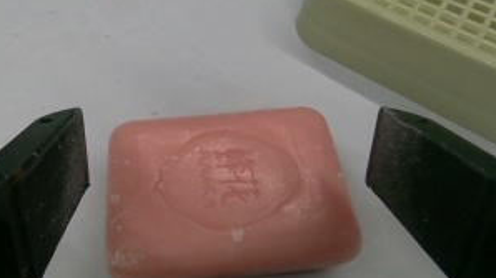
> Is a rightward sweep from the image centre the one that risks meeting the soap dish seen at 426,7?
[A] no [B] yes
[B] yes
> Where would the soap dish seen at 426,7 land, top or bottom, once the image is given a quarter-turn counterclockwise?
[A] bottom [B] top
[B] top
